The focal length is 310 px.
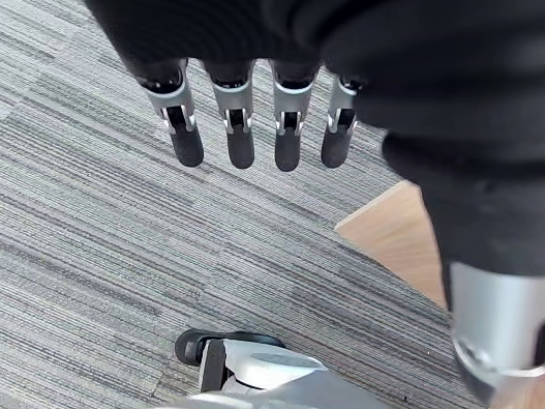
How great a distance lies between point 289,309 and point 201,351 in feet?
0.567

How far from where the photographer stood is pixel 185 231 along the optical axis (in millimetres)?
596

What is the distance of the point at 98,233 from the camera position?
566mm

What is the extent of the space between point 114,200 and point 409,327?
62.0cm

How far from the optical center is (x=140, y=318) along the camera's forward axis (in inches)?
21.09

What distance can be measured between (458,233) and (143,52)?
0.247 ft

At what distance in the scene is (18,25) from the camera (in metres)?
0.667

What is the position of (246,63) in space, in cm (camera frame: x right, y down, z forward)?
(-0.9, -4.9, 11.2)

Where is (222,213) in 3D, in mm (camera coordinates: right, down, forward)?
(-97, 19, 619)

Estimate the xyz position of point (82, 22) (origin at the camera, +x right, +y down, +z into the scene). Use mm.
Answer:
(-406, -388, 696)

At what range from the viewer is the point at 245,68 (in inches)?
4.55

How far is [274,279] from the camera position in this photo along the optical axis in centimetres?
59.8

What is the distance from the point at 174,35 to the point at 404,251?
497mm

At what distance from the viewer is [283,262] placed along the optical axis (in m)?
0.611

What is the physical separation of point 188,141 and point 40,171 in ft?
1.843

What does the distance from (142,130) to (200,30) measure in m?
0.637

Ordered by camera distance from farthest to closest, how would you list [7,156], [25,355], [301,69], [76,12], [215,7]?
[76,12], [7,156], [25,355], [301,69], [215,7]

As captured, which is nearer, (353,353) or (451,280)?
(451,280)

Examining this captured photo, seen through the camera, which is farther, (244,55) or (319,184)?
(319,184)

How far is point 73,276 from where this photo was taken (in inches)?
21.16

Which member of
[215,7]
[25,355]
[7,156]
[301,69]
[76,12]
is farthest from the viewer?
[76,12]

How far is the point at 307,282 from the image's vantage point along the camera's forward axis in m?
0.607

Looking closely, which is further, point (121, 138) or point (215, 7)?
point (121, 138)
